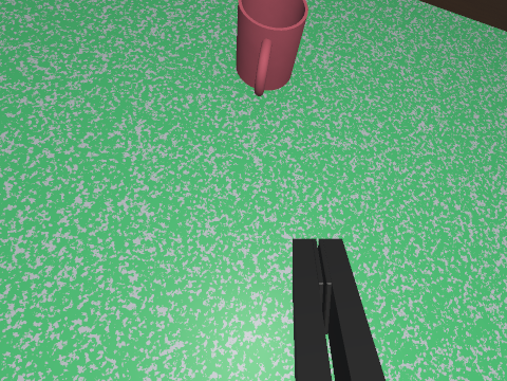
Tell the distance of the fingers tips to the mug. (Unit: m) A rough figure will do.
0.25 m
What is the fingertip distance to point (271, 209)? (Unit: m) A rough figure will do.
0.20 m
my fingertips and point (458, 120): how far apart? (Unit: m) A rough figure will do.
0.37 m
